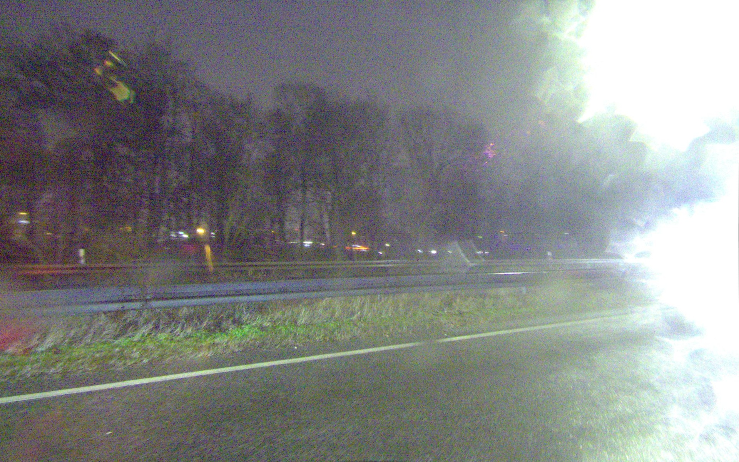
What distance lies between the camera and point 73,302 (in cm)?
475

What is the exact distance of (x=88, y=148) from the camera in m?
25.3

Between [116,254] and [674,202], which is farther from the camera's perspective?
[116,254]

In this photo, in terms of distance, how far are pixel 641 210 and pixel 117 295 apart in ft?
131

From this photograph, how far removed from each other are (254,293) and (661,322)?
7.12 meters

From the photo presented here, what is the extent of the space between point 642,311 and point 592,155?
201 ft

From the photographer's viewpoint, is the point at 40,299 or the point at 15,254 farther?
the point at 15,254

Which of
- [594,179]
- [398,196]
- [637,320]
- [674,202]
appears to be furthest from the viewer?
[594,179]

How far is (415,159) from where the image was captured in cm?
2169

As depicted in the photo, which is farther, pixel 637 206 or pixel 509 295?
pixel 637 206

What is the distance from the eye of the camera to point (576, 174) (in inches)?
2008

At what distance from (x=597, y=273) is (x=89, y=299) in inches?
430

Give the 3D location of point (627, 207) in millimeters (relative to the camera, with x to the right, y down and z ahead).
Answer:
(22226, -2173, 33050)

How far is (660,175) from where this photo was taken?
47.2 ft

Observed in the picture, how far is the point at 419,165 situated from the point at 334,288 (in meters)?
17.3

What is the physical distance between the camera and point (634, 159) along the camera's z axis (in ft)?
177

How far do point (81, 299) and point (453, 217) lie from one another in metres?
22.6

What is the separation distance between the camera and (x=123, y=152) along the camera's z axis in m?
25.2

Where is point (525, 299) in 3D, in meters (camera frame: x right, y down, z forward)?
(3.48, 1.43, 8.60)

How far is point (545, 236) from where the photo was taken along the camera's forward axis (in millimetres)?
29950

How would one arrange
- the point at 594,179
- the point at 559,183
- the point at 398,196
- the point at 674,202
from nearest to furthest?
the point at 674,202, the point at 398,196, the point at 559,183, the point at 594,179

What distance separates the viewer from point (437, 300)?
7568mm

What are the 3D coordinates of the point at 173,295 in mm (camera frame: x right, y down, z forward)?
(-2762, 827, 5260)
